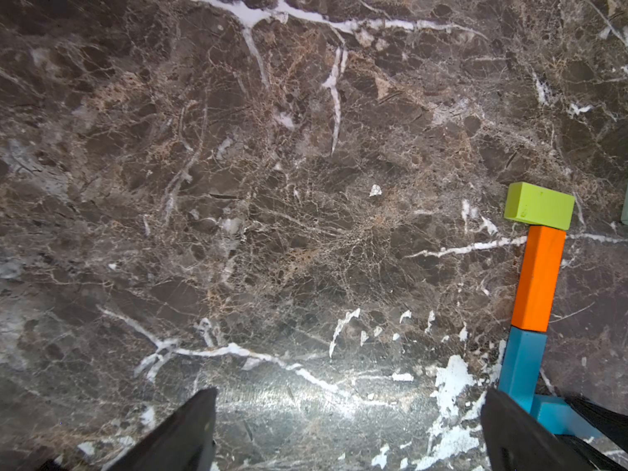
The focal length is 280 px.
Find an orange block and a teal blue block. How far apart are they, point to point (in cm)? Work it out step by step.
Orange block: pixel (545, 239), depth: about 25.1 cm
Teal blue block: pixel (526, 343), depth: about 25.5 cm
Offset across the image: about 9.0 cm
Depth offset = 25.5 - 25.1 = 0.4 cm
Straight-line distance = sqrt(offset across the image^2 + depth offset^2) = sqrt(9.0^2 + 0.4^2) = 9.0 cm
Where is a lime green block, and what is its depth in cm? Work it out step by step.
Position in the image: (537, 204)
Edges: (535, 224), (543, 188)
Apparent size = sqrt((543 - 535)^2 + (224 - 188)^2) = 37 px
Actual size: about 3.1 cm
Depth = focal length * actual size / apparent size = 280 * 3.1 / 37 = 23.5 cm
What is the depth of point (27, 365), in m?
0.176
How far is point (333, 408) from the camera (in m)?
0.230
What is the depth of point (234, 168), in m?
0.195
